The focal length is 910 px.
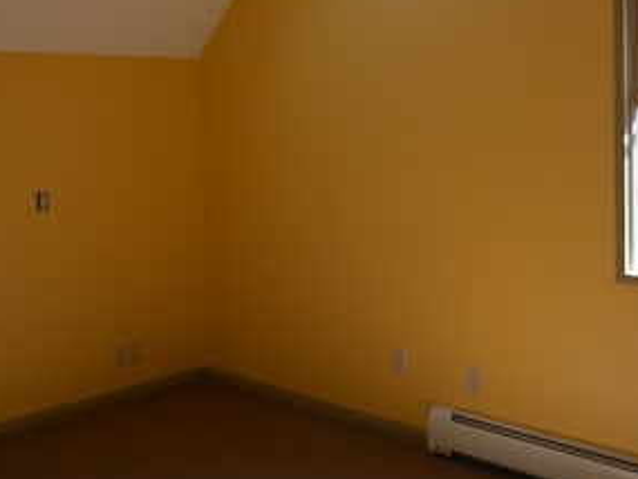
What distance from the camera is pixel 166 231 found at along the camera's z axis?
5.32 metres

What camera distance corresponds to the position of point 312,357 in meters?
4.93

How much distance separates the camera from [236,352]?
5397mm

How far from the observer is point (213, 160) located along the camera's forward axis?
5362mm

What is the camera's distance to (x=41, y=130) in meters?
4.67

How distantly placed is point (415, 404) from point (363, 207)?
0.97 metres

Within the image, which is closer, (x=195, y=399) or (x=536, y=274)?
(x=536, y=274)

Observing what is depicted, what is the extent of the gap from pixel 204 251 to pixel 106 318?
0.73 metres

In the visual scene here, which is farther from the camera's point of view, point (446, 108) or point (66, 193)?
point (66, 193)

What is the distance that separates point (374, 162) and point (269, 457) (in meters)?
1.46

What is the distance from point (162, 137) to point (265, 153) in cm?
64

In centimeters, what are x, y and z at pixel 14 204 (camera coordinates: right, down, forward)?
(-152, -18, 462)

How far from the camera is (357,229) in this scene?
4.60 m

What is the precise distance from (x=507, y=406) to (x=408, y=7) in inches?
72.9

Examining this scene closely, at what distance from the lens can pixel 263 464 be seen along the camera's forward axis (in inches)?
168

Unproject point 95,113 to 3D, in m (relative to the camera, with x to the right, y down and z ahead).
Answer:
(-1.20, -0.68, 4.89)

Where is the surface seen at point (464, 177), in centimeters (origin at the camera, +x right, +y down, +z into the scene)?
(65, -28, 407)

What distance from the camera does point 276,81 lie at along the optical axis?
4.89 metres

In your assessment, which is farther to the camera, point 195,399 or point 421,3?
point 195,399

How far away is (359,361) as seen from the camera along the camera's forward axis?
4.69 meters

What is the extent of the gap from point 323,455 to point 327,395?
0.56 meters
